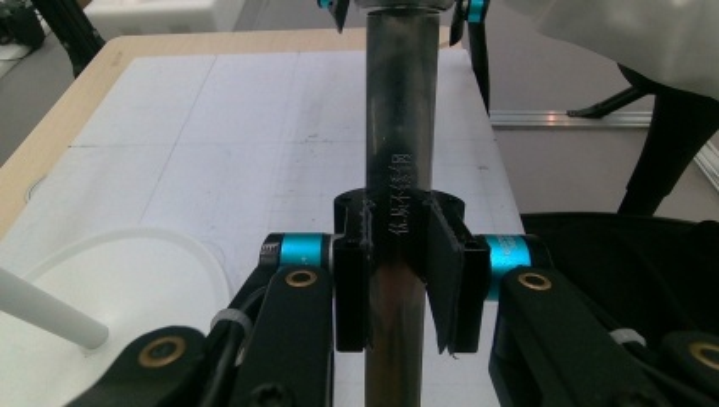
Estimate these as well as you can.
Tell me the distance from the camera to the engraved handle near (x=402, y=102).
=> Roughly 8.7 centimeters
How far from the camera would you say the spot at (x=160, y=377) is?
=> Roughly 5.1 centimeters
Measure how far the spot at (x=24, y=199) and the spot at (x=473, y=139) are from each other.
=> Roughly 49.8 centimeters
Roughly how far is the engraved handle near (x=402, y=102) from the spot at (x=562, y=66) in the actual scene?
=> Roughly 181.7 centimeters
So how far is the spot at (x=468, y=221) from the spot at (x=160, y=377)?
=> Roughly 33.0 centimeters
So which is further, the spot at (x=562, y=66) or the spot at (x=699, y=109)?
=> The spot at (x=562, y=66)
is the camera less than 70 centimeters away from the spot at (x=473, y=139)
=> Yes
